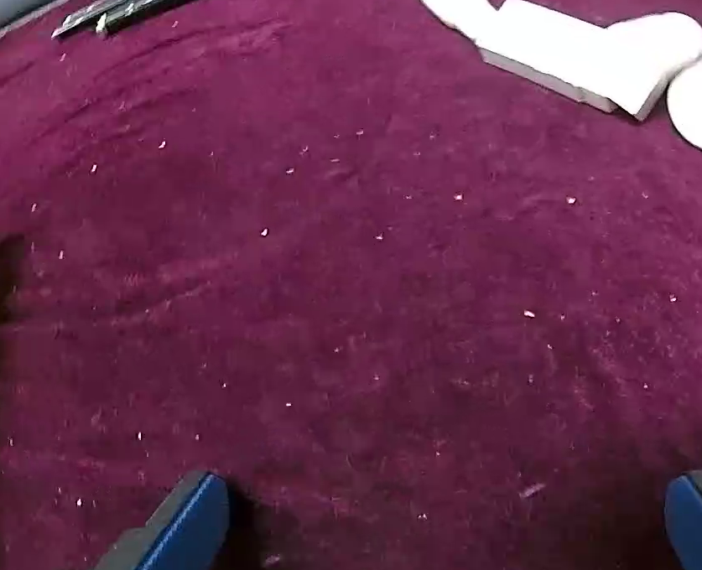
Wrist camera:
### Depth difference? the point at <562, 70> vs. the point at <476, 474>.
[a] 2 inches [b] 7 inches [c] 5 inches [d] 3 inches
d

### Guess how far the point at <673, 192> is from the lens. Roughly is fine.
6 inches

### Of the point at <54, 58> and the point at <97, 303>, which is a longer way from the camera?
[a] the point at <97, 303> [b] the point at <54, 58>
b

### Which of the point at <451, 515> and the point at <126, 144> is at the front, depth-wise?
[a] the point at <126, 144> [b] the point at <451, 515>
b

